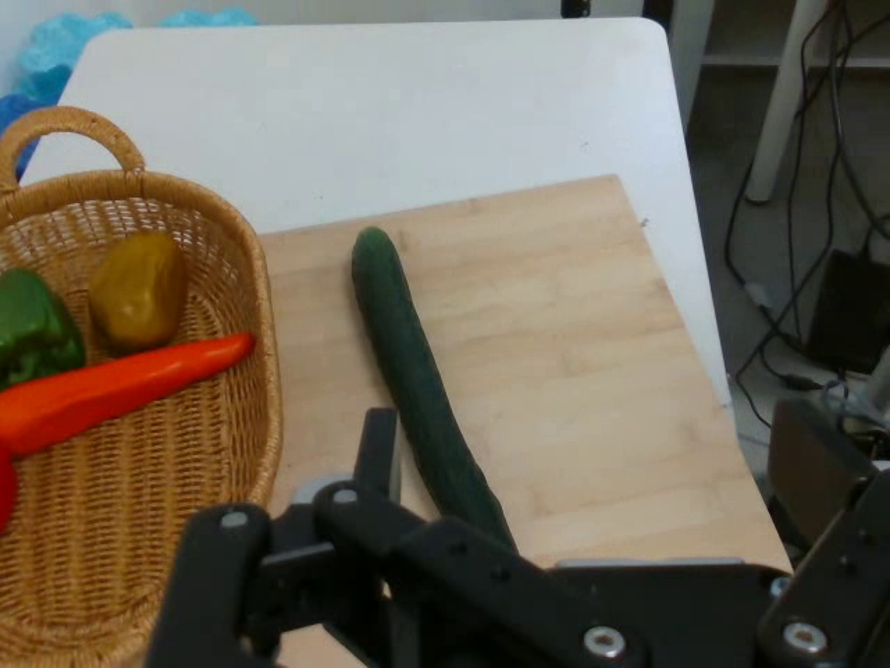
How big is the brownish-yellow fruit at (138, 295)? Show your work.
Physical size: about 8.6 cm
Endpoints: (138, 234), (138, 350)
Size in pixels = 350 - 234 = 116 px
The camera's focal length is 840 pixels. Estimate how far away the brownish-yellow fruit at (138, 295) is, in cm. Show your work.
Distance = focal length * physical size / size in pixels = 840 * 8.6 / 116 = 62.3 cm
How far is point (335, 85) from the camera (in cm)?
81.4
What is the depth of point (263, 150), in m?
0.762
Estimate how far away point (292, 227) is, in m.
0.703
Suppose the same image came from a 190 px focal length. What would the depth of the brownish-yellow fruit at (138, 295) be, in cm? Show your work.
Distance = focal length * physical size / size in pixels = 190 * 8.6 / 116 = 14.1 cm
